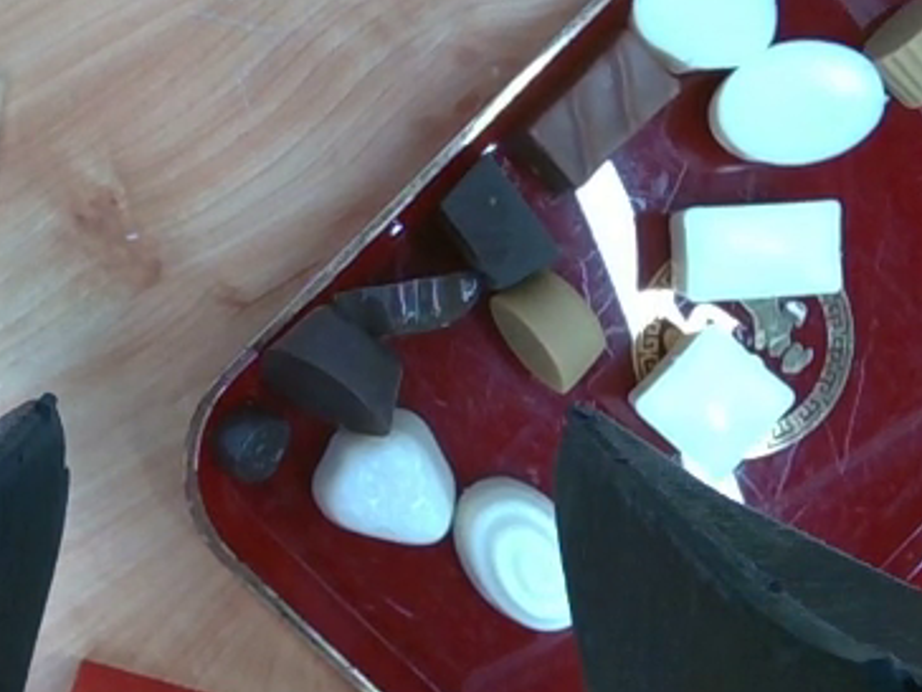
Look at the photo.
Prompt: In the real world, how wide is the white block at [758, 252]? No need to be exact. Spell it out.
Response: two centimetres

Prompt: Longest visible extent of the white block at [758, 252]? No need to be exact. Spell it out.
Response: four centimetres

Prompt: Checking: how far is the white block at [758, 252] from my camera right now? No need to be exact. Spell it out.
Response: twenty-four centimetres

